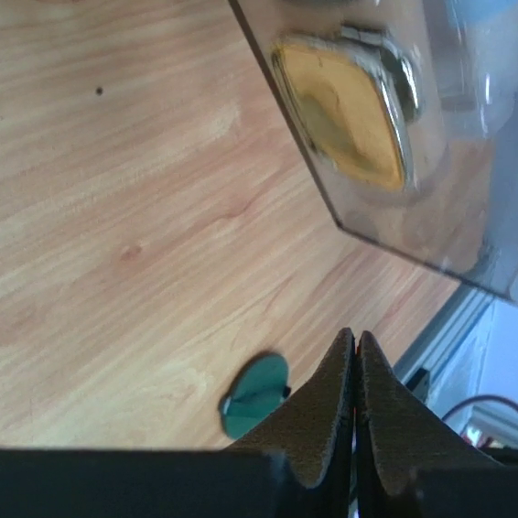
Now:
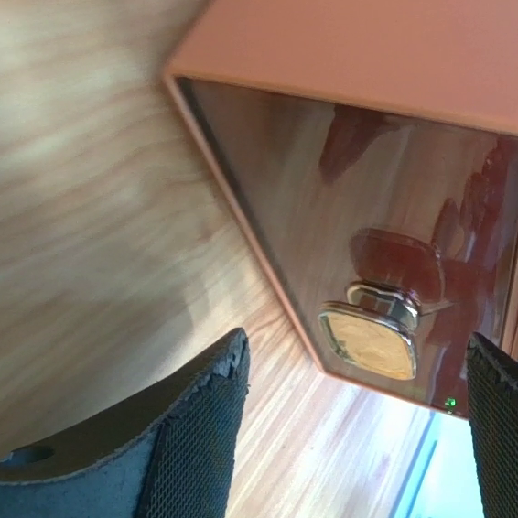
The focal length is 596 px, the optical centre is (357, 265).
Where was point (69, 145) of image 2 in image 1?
out of view
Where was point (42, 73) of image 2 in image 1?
out of view
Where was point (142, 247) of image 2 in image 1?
out of view
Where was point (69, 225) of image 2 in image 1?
out of view
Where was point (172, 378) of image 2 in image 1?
on the gripper
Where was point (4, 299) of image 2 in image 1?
out of view
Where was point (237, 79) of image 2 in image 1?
out of view
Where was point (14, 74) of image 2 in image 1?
out of view
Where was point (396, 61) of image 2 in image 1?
out of view
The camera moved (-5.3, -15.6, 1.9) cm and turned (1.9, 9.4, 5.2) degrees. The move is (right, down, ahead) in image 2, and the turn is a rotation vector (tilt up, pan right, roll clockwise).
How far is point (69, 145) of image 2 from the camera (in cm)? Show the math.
In image 1: out of view, so can't triangulate
Estimated depth ≈ 10.1 cm
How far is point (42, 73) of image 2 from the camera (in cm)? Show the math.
In image 1: out of view, so can't triangulate
Estimated depth ≈ 9.2 cm
